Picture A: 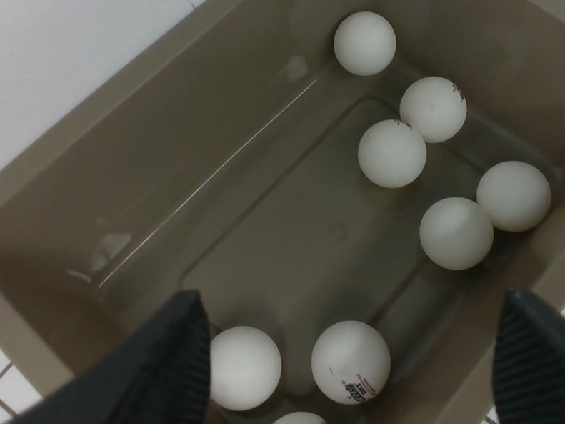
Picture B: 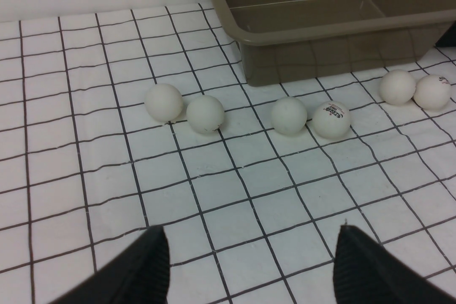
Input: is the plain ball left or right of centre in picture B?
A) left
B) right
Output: B
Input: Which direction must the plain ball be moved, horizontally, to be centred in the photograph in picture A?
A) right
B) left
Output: B
